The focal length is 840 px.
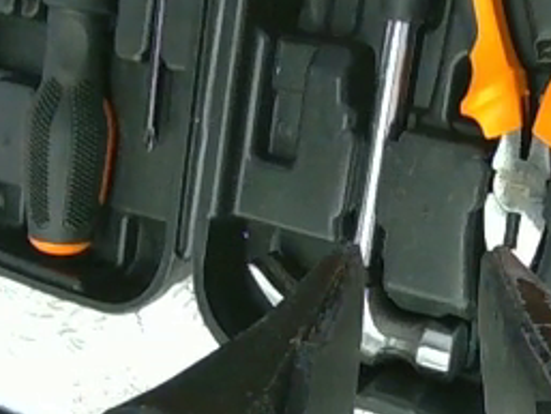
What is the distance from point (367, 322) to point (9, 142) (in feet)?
0.512

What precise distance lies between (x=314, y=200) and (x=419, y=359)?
0.058 m

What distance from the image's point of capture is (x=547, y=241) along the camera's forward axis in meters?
0.227

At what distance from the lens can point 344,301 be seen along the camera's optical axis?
0.394 ft

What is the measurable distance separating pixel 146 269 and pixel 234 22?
10.7 cm

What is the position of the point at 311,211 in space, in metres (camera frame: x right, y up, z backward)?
(0.012, -0.001, -0.265)

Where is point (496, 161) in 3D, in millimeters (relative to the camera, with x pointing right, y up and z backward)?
(63, 13, -234)

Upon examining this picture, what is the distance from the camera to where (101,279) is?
0.322 m

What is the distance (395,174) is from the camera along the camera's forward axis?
0.249 meters

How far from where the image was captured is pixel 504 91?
226 millimetres

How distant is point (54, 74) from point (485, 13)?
15.7 centimetres

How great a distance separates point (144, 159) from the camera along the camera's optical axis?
0.312 metres

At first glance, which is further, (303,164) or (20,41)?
(20,41)

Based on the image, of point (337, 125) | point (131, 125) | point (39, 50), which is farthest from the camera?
point (39, 50)

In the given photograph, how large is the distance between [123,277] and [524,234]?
15.5cm

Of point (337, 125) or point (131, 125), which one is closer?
point (337, 125)

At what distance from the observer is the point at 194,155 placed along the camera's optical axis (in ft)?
0.914

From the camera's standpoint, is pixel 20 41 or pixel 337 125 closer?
pixel 337 125

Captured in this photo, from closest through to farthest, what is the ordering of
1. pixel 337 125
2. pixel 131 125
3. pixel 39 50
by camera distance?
pixel 337 125 → pixel 131 125 → pixel 39 50

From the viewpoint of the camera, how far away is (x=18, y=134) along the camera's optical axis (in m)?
0.329

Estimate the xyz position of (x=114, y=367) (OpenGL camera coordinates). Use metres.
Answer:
(-0.063, -0.064, -0.357)

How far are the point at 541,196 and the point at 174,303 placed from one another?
0.159 metres

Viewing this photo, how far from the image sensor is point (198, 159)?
0.914 feet
